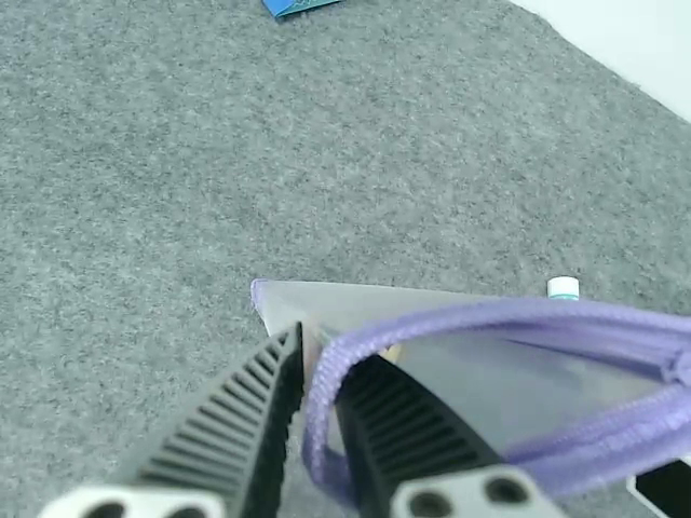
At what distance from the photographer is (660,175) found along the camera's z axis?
1.375 feet

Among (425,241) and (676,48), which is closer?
(425,241)

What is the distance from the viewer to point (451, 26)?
44.2 centimetres

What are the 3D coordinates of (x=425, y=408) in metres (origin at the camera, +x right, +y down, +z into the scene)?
(0.017, 0.030, 0.099)

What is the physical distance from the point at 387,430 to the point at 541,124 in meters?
0.388

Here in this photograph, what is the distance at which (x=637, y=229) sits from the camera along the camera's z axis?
1.278ft

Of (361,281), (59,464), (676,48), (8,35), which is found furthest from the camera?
(676,48)

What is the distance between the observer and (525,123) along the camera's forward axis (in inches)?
16.22

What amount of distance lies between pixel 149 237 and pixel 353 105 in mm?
185

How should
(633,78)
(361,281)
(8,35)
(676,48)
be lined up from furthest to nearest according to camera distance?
(633,78) > (676,48) > (8,35) > (361,281)

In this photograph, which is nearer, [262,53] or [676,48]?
[262,53]

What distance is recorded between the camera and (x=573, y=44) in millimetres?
465

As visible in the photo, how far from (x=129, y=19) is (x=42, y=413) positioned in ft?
0.950

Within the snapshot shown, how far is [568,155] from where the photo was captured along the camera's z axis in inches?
16.01

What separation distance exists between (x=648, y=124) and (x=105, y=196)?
0.454m

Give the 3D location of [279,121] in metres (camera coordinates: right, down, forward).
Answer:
(-0.048, -0.103, 0.363)

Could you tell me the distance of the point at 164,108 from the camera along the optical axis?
0.348 meters

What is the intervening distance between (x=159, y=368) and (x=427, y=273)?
18.0 cm

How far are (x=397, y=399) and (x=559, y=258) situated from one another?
302mm

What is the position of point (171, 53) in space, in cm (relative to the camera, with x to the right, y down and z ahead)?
(-12.9, -15.5, 36.9)

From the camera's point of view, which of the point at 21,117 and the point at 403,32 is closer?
the point at 21,117

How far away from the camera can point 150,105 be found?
0.347 metres

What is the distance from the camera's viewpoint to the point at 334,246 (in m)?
0.329
